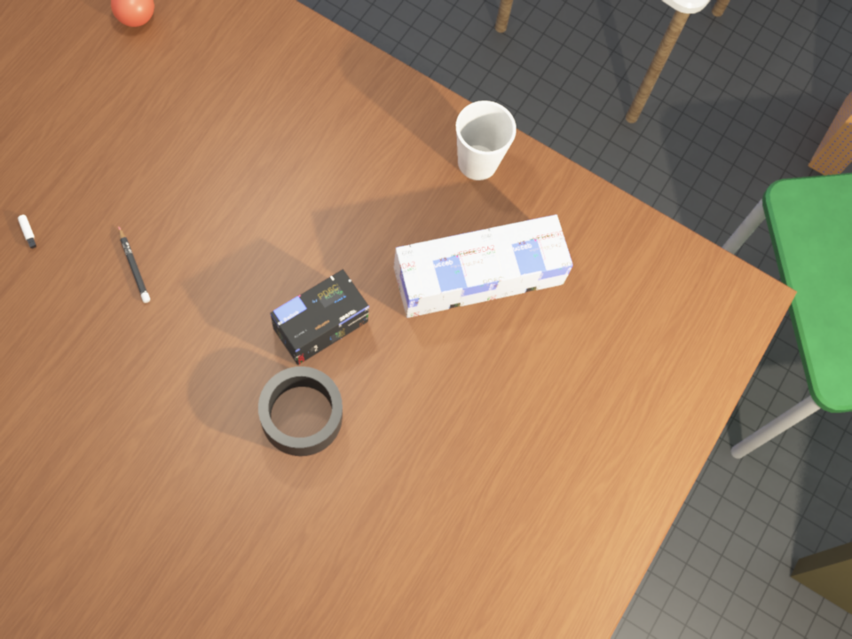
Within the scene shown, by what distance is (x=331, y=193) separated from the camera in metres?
1.464

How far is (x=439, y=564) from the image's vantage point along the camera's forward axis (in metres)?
1.314

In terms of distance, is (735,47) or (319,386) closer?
(319,386)

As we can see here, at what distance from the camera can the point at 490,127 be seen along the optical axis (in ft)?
4.784

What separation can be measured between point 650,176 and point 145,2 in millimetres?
1368

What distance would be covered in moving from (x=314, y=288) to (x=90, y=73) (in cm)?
46.1

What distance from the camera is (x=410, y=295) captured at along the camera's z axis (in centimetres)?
135.2

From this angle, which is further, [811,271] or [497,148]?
[811,271]

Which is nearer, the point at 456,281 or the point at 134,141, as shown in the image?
the point at 456,281

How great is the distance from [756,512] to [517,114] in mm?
1030

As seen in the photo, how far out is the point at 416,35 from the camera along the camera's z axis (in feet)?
8.540

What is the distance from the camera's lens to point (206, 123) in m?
1.485

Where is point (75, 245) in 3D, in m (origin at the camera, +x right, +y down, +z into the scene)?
(-0.449, -0.095, 1.415)

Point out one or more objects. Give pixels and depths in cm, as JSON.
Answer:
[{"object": "box", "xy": [319, 317], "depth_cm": 134.0}]

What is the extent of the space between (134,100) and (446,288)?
0.509m

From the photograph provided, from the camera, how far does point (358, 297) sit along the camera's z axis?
53.21 inches

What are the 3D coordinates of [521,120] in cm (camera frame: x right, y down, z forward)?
(22.0, -46.0, 254.7)

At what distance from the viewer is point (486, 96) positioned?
2561mm
